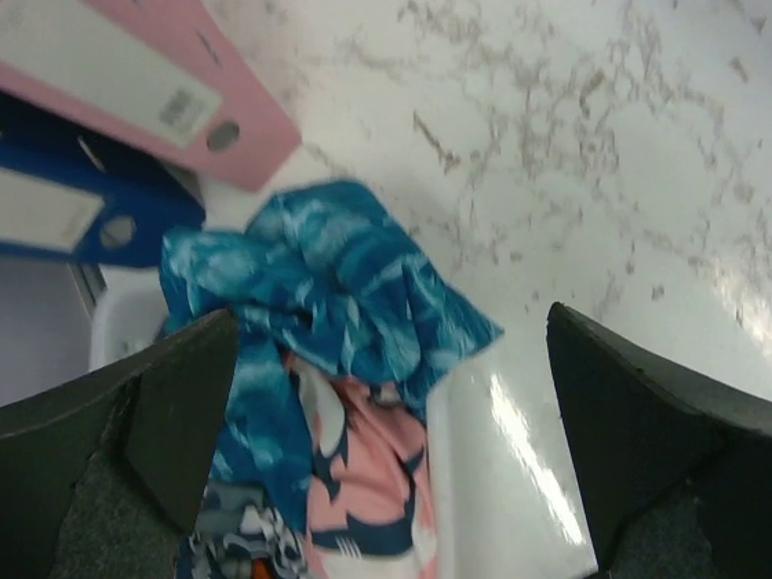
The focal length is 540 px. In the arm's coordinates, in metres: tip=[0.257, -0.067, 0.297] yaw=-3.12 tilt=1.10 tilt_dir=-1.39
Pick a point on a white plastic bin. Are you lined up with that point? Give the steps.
White plastic bin: at (443, 496)
Spot straight below the gripper: (488, 337)
Offset right in the image ~ -0.031 m
Offset up in the image ~ -0.090 m
Image right, in the arm's axes = (cos(yaw), sin(yaw)) = (cos(-3.12), sin(-3.12)) = (-1.000, -0.022)
Image up, in the arm's axes = (-sin(yaw), cos(yaw)) = (0.022, -1.000)
Move = offset right * image right + offset up * image up = -0.031 * (-1.000, -0.022) + (-0.090) * (0.022, -1.000) = (0.029, 0.091) m
New position = tip + move = (0.257, -0.067) + (0.029, 0.091) = (0.286, 0.024) m
Length of the move = sqrt(0.029**2 + 0.091**2) = 0.096 m
Lined up (within 0.02 m)? 0.096 >= 0.02, so no
